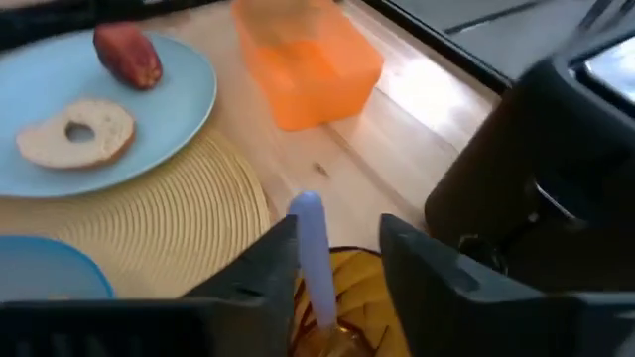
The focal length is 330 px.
How far is the bagel from where the fingertips are in mm?
335 mm
